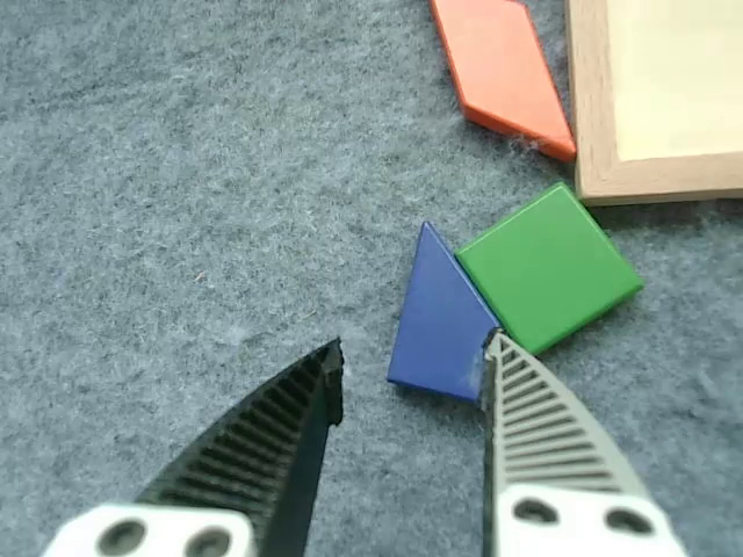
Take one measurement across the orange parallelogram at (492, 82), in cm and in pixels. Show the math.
True size ~ 2.6 cm
Opposite edges: (457, 95), (547, 64)
Apparent size = sqrt((547 - 457)**2 + (95 - 64)**2) = 95 px
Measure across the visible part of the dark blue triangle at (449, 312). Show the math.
True size ~ 2.6 cm
Opposite edges: (404, 301), (499, 324)
Apparent size = sqrt((499 - 404)**2 + (324 - 301)**2) = 98 px
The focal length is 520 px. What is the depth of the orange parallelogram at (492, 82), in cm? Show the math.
Distance = focal length * true size / apparent size = 520 * 2.6 / 95 = 14.2 cm
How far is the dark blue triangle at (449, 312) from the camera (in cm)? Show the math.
Distance = focal length * true size / apparent size = 520 * 2.6 / 98 = 13.8 cm
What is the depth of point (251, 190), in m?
0.174
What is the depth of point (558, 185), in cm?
14.1
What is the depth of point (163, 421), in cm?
16.7
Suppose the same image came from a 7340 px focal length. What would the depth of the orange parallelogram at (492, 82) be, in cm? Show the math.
Distance = focal length * true size / apparent size = 7340 * 2.6 / 95 = 200.9 cm
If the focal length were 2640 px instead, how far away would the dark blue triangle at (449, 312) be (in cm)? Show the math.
Distance = focal length * true size / apparent size = 2640 * 2.6 / 98 = 70.0 cm
